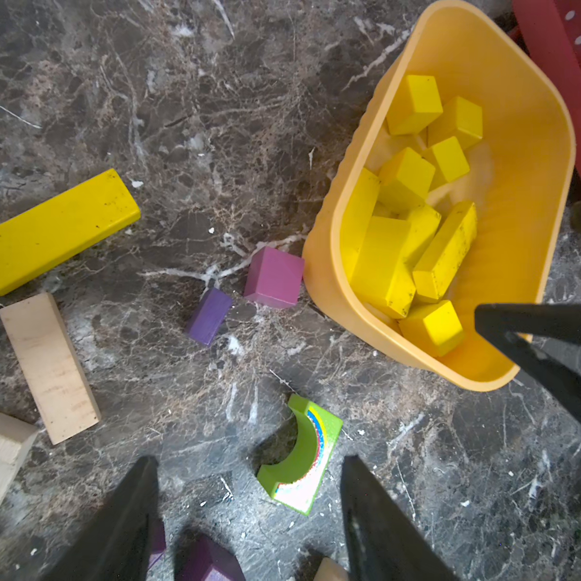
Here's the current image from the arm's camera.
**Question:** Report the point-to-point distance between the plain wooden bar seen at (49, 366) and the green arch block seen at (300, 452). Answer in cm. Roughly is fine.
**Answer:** around 16 centimetres

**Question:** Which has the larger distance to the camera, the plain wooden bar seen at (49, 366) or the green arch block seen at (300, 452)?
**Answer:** the green arch block

